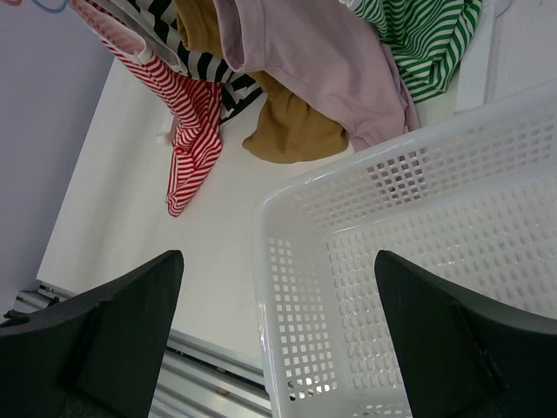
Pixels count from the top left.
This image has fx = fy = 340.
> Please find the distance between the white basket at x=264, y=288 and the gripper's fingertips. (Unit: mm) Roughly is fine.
207 millimetres
